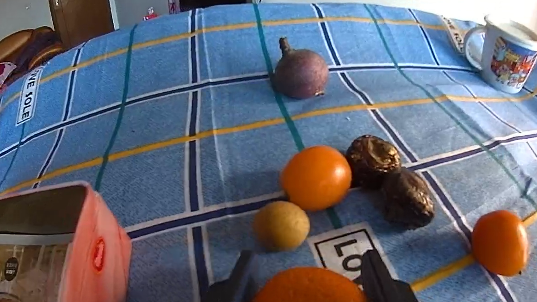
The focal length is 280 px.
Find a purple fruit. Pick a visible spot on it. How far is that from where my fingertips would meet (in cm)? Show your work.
Where the fingertips would meet: at (309, 259), depth ≈ 13.1 cm
Purple fruit: at (301, 73), depth ≈ 22.6 cm
Ahead = object depth - fingertip depth = 22.6 - 13.1 = 9.5 cm
Right of the fingertips ≈ -0.6 cm
Down from the fingertips ≈ -12.9 cm
Distance = sqrt(ahead^2 + right^2 + down^2) = sqrt(9.5^2 + (-0.6)^2 + (-12.9)^2) = 16.0 cm
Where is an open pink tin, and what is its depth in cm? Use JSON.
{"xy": [82, 194], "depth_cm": 11.0}
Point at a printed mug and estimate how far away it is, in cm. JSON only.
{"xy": [507, 59], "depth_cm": 28.9}
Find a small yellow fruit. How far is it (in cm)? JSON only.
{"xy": [281, 226], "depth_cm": 13.3}
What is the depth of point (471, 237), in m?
0.14
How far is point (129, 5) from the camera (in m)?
2.39
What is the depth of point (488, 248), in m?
0.13
